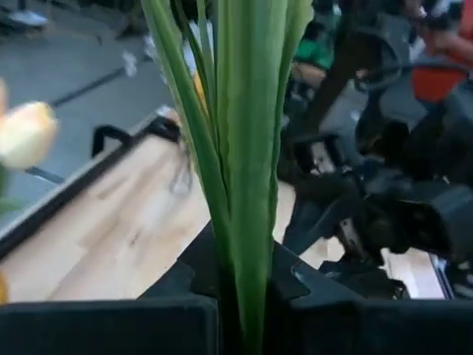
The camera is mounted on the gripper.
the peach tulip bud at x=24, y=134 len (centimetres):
4.6
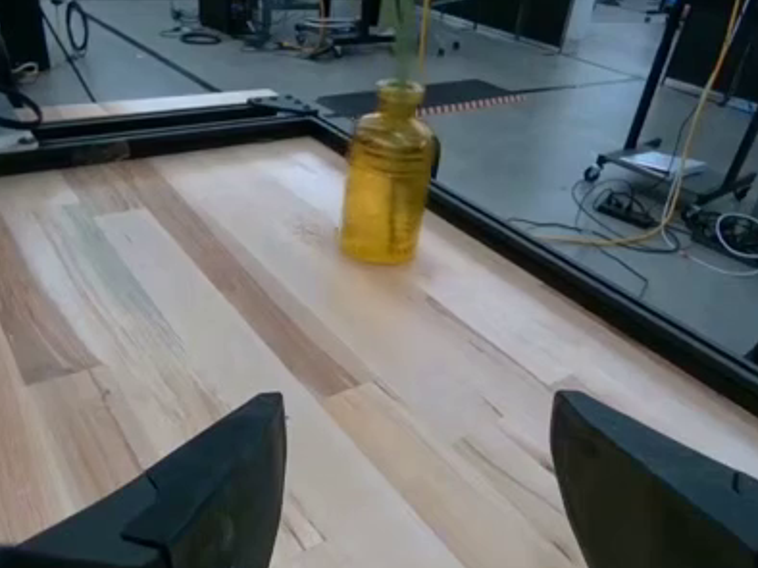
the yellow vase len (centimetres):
13.2
